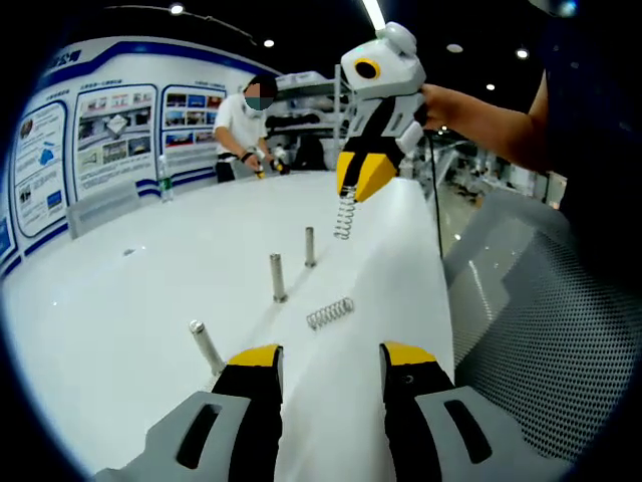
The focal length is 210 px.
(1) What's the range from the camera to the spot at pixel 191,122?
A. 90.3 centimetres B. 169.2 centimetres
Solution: B
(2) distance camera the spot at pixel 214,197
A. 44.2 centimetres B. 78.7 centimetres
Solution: B
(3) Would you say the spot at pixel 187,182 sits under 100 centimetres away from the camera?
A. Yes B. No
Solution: B
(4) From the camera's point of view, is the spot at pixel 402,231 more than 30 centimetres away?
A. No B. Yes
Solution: B
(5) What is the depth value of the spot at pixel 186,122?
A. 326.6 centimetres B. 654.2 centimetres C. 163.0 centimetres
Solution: C
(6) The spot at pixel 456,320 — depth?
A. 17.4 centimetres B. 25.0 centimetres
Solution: B
